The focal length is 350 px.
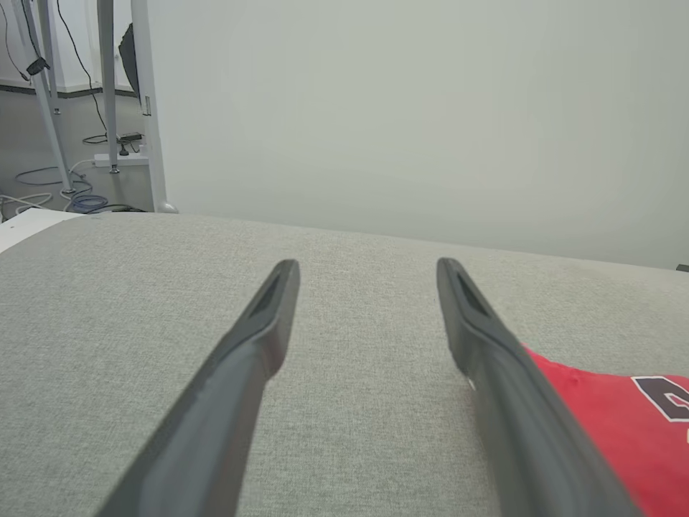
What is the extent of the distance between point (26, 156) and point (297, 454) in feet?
6.455

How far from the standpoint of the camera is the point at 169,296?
322mm

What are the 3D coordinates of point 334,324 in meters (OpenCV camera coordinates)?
(-0.009, 0.058, 0.314)

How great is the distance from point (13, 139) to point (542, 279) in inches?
91.31

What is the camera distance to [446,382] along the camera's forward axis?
275 millimetres

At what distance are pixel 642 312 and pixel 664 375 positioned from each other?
149mm

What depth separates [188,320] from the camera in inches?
11.78

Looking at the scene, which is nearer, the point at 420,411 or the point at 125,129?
the point at 420,411

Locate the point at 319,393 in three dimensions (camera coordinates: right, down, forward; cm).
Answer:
(-1.8, 9.7, 25.6)

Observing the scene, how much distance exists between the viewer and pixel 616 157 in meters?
0.631

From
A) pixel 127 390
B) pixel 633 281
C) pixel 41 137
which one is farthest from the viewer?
pixel 41 137

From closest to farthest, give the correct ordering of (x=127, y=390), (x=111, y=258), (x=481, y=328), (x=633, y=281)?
1. (x=481, y=328)
2. (x=127, y=390)
3. (x=111, y=258)
4. (x=633, y=281)

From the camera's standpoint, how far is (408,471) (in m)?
0.218

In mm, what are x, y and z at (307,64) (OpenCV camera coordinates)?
(-63, -335, 589)

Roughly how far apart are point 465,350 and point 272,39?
2.113 feet

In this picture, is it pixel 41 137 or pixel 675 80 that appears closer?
pixel 675 80

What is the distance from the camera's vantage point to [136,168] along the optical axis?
154.0 cm

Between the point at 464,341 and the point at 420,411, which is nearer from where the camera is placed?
the point at 464,341

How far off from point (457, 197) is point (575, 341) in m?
0.416

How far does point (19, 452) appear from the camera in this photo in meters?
0.200

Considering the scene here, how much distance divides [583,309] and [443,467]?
0.273m

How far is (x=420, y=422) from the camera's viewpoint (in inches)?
9.64

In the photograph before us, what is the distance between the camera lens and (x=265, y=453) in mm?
217
